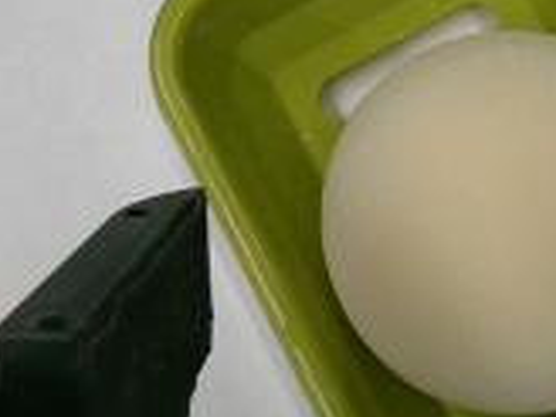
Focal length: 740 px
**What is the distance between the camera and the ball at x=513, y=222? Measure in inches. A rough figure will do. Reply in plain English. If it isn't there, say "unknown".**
Relative to the camera, the ball at x=513, y=222 sits at a depth of 5 inches.

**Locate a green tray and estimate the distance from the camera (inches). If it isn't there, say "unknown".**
x=232, y=28, 6 inches

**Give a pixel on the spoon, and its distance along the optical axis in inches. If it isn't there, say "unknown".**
unknown

